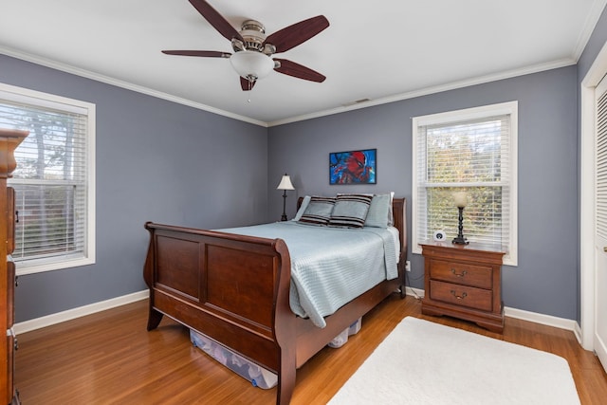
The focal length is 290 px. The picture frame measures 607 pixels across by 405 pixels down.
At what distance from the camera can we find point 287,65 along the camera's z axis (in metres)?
2.11

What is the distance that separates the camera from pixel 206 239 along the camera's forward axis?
2.04m

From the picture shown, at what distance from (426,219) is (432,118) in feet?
3.80

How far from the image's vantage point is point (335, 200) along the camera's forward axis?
3570 millimetres

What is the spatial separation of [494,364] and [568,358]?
0.59 metres

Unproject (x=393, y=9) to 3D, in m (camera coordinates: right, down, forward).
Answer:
(0.59, -1.26, 1.90)

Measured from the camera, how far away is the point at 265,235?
2.64 metres

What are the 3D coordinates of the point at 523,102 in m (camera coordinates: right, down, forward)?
(2.09, -0.95, 2.77)

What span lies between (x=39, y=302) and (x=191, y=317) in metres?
1.58

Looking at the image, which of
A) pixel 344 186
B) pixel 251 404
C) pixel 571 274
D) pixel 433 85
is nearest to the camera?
pixel 251 404

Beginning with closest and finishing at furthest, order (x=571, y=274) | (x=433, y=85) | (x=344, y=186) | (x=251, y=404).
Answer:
(x=251, y=404), (x=571, y=274), (x=433, y=85), (x=344, y=186)

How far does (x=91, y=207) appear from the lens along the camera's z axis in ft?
9.55

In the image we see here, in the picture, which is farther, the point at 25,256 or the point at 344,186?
the point at 344,186

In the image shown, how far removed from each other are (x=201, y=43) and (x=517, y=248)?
3385mm

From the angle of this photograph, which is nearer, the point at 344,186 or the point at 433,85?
the point at 433,85

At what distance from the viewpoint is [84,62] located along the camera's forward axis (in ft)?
8.68

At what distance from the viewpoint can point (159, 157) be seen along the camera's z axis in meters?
3.44

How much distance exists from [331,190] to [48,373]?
3285mm

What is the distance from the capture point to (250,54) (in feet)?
6.04

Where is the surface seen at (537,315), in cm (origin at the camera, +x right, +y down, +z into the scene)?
(217, 105, 269)

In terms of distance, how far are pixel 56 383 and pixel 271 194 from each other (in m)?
3.42

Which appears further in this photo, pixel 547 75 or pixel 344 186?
pixel 344 186

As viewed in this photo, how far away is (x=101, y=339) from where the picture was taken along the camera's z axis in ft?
7.85
